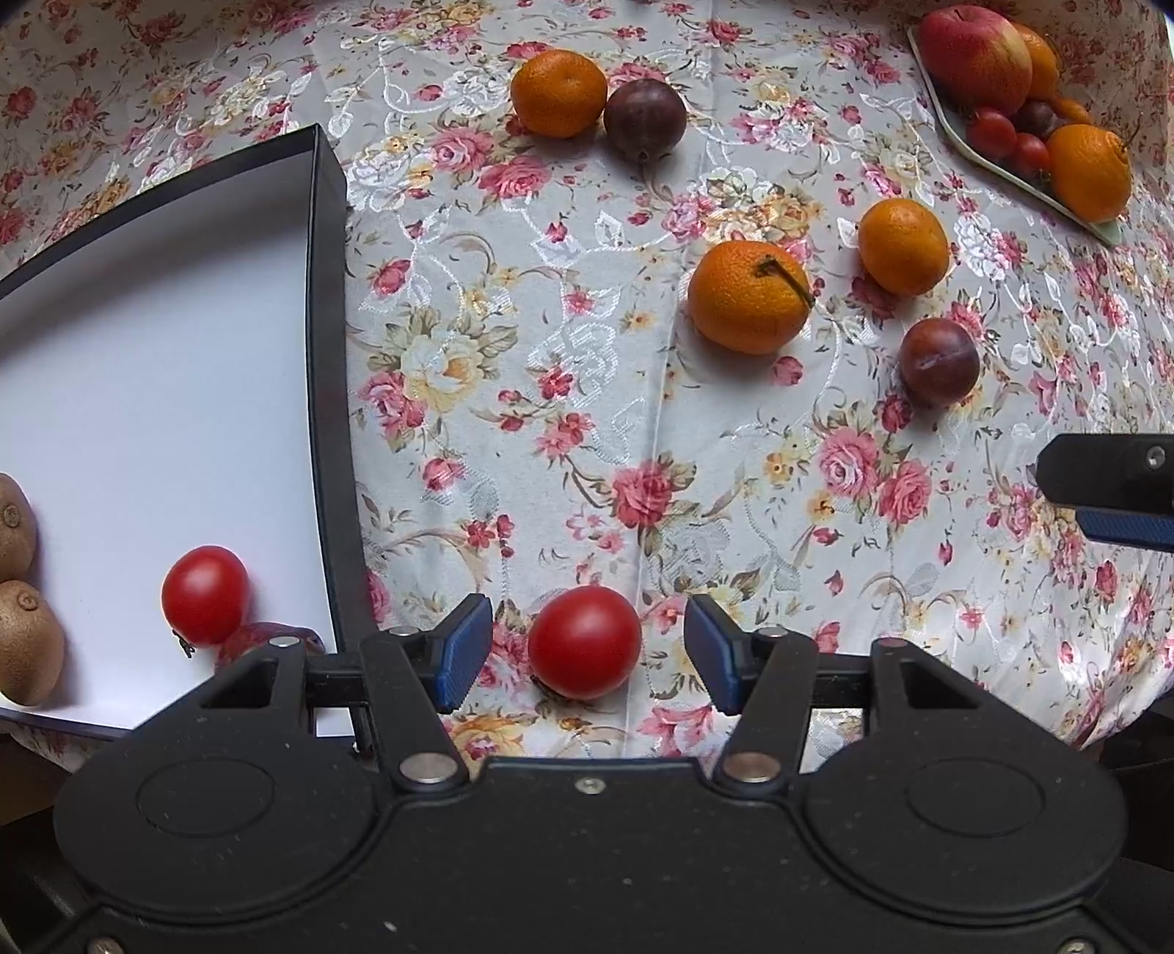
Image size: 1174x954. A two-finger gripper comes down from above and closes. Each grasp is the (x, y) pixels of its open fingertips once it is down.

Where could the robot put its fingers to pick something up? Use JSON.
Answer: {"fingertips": [[668, 257], [810, 363]]}

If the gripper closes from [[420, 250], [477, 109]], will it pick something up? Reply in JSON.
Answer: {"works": false, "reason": "misses"}

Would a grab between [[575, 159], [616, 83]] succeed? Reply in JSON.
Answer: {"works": true}

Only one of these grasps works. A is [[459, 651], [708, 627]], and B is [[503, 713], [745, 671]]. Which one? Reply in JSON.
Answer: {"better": "A", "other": "slips"}

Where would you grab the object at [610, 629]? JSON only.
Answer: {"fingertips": [[498, 663], [669, 612]]}

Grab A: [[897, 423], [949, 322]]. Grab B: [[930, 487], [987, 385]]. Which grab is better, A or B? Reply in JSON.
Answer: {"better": "A", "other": "misses"}

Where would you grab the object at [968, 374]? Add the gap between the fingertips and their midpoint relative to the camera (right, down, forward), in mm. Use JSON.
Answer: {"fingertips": [[885, 321], [968, 401]], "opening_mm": 51, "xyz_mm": [136, -47, 190]}

